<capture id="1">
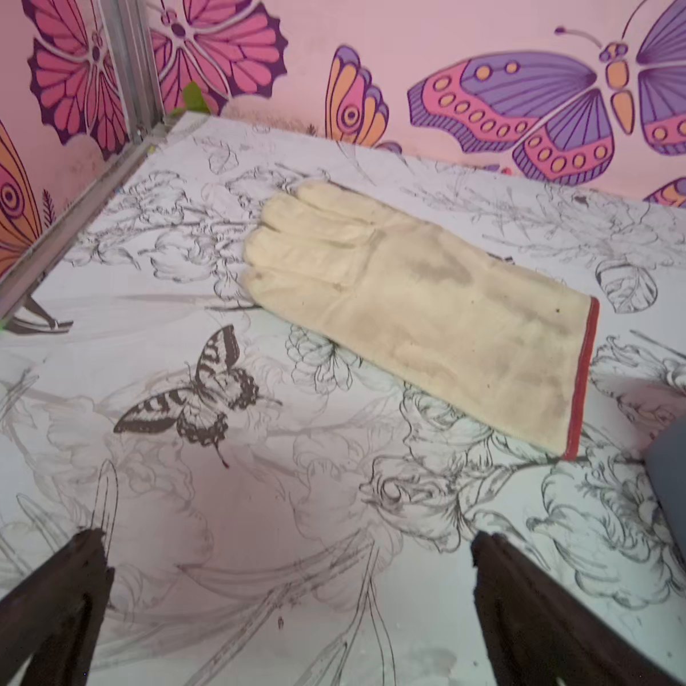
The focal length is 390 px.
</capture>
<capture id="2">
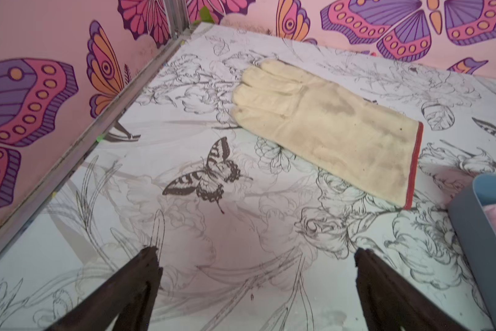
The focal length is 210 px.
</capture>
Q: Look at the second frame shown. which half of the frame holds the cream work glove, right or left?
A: right
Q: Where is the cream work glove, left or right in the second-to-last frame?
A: right
